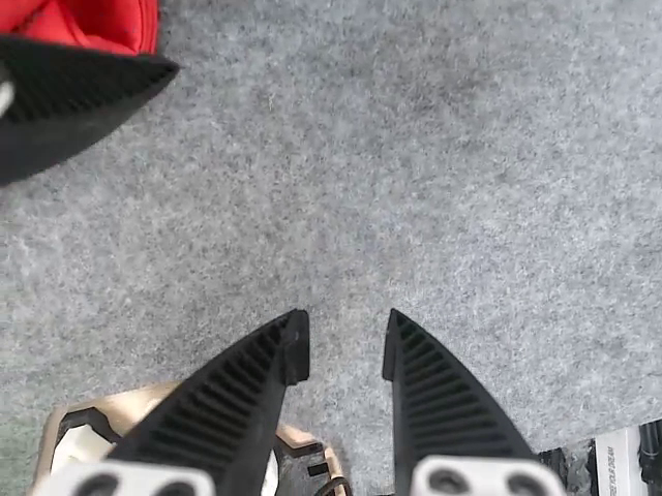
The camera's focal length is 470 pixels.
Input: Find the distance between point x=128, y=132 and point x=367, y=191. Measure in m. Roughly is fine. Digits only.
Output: 0.10
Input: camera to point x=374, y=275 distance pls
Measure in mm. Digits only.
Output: 219
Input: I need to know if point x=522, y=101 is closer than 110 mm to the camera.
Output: no
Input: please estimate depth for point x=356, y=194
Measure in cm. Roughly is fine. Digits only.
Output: 21
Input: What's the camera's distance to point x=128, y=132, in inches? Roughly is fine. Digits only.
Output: 8
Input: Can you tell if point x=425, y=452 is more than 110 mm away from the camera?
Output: no
